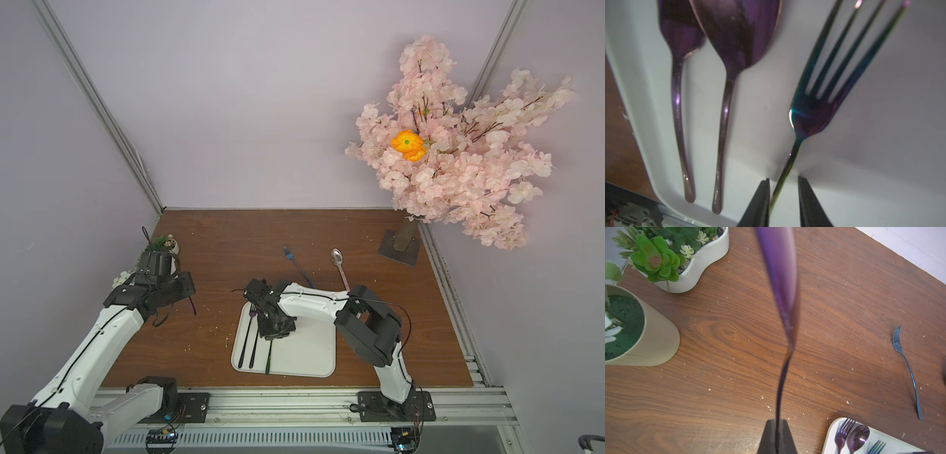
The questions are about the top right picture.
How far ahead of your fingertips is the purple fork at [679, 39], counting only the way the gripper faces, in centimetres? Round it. 1 centimetre
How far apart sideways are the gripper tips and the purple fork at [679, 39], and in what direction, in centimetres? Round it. 5 centimetres to the left
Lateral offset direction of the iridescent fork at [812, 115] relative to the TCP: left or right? right
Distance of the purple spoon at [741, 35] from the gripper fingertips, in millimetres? 93 millimetres
